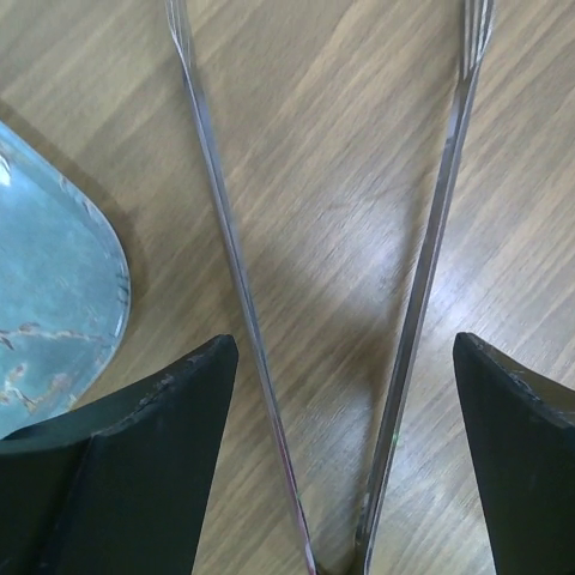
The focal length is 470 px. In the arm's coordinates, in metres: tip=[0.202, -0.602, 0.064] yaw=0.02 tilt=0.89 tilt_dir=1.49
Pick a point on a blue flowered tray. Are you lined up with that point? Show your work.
Blue flowered tray: pixel (46, 274)
Where the gripper would land if lowered vertically: (332, 334)
Gap right in the picture ≈ -0.112 m
Gap up in the picture ≈ 0.025 m
Picture right, in the arm's axes = (cos(yaw), sin(yaw)) = (cos(0.02), sin(0.02)) = (1.000, 0.020)
Picture up, in the arm's axes = (-sin(yaw), cos(yaw)) = (-0.020, 1.000)
Move = gap right * picture right + gap up * picture up = -0.112 * (1.000, 0.020) + 0.025 * (-0.020, 1.000) = (-0.113, 0.023) m
New position = tip + move = (0.202, -0.602) + (-0.113, 0.023) = (0.089, -0.579) m
Distance to move = sqrt((-0.113)^2 + 0.023^2) = 0.115 m
Lined up (within 0.02 m)? 0.115 >= 0.02, so no
